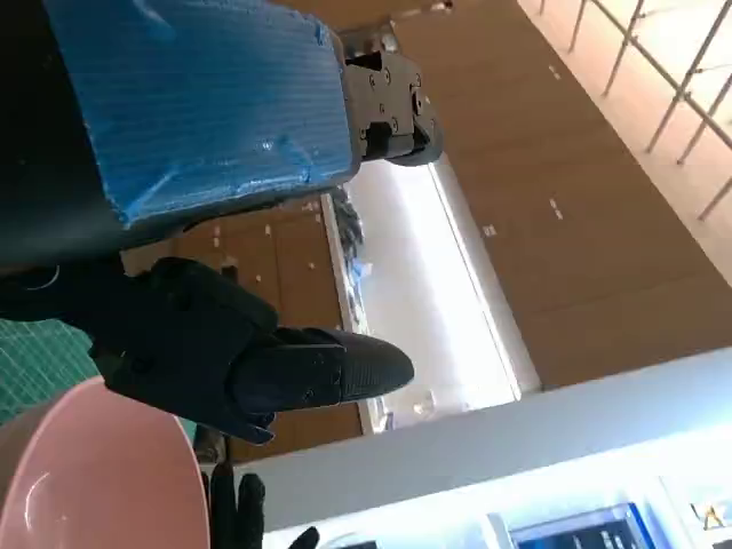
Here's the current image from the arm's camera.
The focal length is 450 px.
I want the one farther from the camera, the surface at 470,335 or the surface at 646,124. the surface at 646,124
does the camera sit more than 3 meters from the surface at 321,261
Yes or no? no
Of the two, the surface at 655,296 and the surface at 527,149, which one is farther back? the surface at 527,149
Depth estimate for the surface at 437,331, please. 2.21 meters
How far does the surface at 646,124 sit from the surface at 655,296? 1.39 meters
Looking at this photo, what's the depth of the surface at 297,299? 2.13 meters
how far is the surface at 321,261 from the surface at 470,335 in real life 0.81 meters
